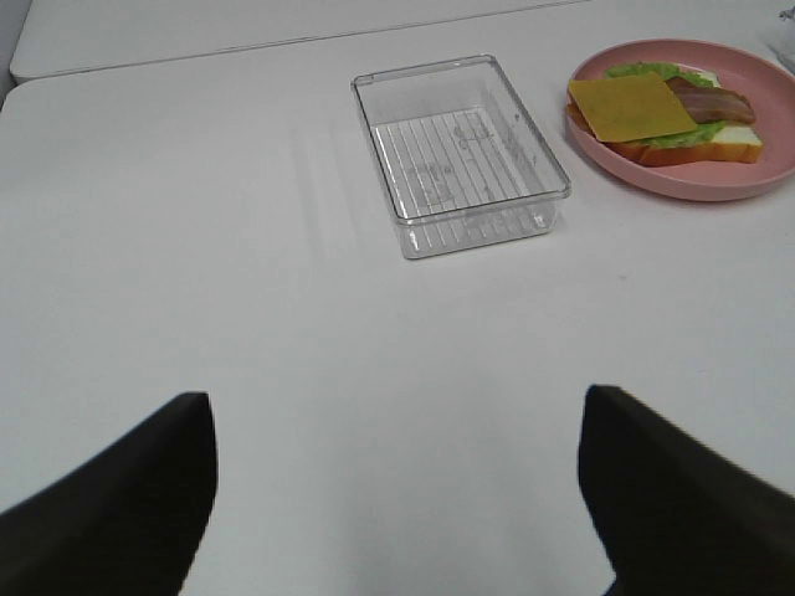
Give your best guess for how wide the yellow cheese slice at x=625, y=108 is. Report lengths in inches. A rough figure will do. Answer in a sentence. The physical width of the yellow cheese slice at x=625, y=108 comes out to 3 inches.
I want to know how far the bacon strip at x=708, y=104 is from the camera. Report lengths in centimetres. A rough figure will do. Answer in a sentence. Along the camera's viewing axis, the bacon strip at x=708, y=104 is 53 centimetres out.
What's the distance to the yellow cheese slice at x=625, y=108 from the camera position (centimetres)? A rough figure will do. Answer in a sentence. The range from the camera to the yellow cheese slice at x=625, y=108 is 53 centimetres.
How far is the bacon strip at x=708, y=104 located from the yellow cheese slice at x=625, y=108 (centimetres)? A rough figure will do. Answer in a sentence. distance from the bacon strip at x=708, y=104 to the yellow cheese slice at x=625, y=108 is roughly 7 centimetres
